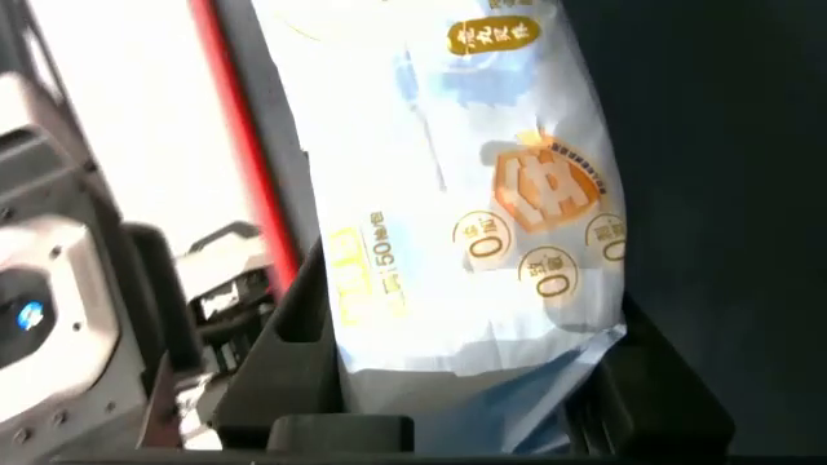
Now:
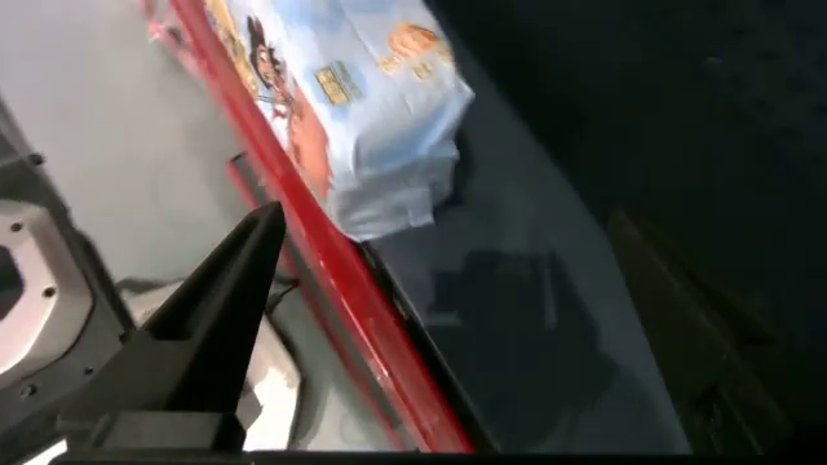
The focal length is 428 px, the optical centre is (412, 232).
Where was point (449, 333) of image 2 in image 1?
out of view
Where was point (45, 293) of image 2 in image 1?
[74, 327]
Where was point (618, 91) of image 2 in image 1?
[804, 176]
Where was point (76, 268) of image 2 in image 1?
[106, 297]
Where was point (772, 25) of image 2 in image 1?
out of view
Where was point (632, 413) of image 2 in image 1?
out of view
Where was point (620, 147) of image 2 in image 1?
[782, 288]
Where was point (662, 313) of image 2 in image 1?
on the gripper
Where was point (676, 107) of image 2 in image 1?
out of view
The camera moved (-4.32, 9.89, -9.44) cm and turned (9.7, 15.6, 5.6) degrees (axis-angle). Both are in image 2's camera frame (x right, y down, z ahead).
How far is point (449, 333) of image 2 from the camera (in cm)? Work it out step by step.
Same point in image 1: out of view, so can't triangulate
Estimated depth ≈ 24.4 cm
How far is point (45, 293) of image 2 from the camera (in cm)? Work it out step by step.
Same point in image 1: (74, 327)
Lens distortion: small
With the camera's turn undone = (74, 327) rotated by (-9.7, -15.6, -5.6) degrees = (-195, 511)
Disparity in x = -195 - 45 = -240 px
Pixels from centre = -195 - 412 = -607 px
Depth = (focal length · move right - pixels from centre · move ahead) / disparity = (428 · (-4.32) - (-607) · (-9.44)) / (-240) = (-1848.96 - 5730.08) / (-240) = -7579.04 / (-240) = 31.6 cm
